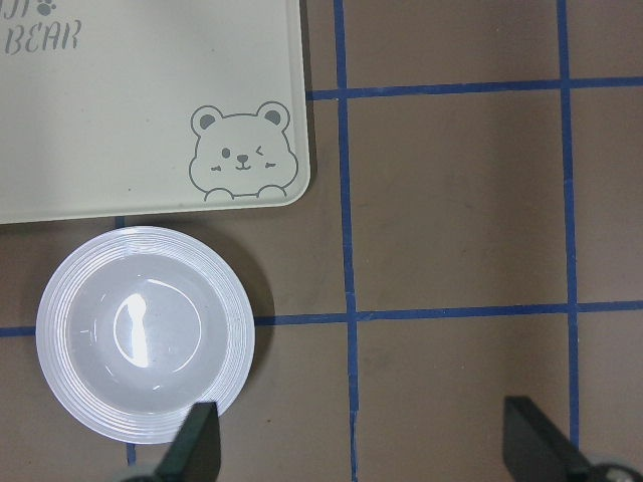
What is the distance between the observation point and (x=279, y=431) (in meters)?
0.506

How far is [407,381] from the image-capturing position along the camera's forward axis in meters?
0.503

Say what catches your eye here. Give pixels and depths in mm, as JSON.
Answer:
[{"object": "tray", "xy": [132, 122], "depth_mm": 492}, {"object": "plate", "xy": [147, 333], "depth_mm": 497}]

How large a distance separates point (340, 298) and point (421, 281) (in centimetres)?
8.9

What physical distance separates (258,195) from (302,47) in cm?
16.3

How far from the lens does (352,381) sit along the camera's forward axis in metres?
0.503

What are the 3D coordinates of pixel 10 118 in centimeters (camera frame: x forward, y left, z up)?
(49.1, 33.7, 12.7)

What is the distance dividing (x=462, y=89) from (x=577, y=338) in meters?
0.295

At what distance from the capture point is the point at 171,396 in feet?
1.606

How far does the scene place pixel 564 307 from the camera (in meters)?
0.500

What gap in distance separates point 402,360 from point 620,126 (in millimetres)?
343

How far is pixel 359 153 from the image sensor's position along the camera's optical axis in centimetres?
49.5

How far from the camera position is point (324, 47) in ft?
1.610

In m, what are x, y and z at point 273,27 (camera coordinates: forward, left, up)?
(0.488, 0.056, 0.221)

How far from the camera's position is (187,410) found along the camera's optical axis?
1.579 feet
